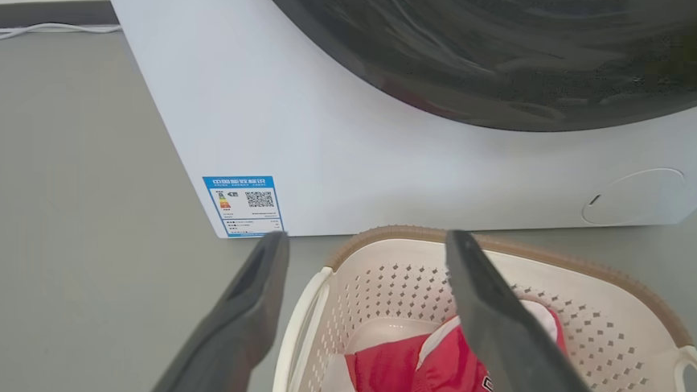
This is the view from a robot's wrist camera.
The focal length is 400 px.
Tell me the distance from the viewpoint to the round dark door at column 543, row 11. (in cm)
~23.6 cm
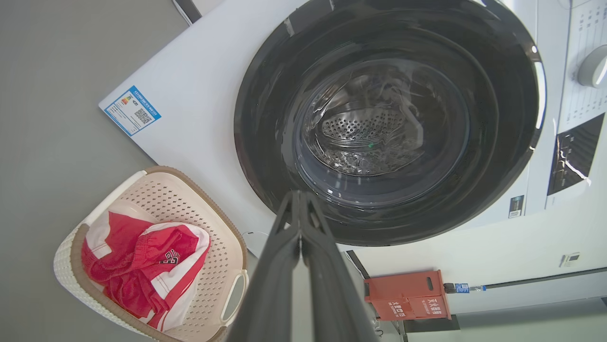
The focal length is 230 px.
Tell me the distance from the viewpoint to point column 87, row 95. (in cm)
~44.9 cm
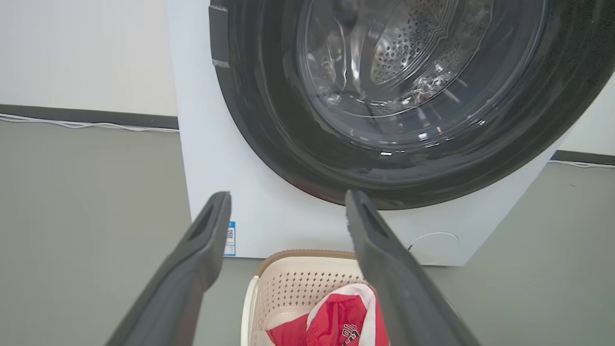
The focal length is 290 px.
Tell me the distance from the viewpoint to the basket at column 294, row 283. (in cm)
~49.8 cm
